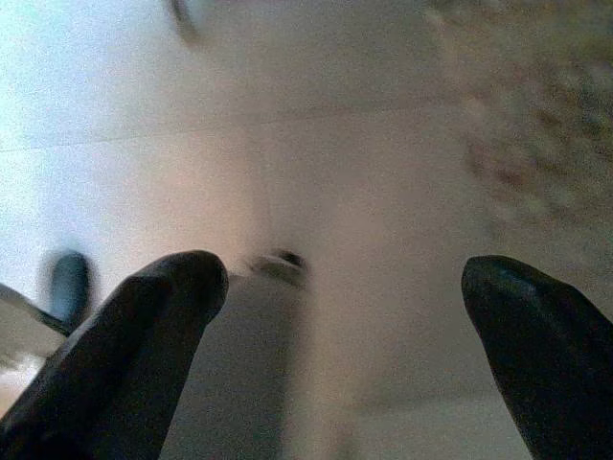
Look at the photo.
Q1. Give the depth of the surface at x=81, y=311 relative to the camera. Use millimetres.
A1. 601

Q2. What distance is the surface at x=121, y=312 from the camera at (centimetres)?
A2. 6.7

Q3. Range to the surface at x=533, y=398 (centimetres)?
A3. 7.3

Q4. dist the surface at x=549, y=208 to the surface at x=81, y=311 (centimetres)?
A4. 75.6

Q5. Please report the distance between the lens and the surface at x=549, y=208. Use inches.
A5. 24.3

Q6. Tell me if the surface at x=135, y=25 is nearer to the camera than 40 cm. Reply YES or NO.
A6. NO.

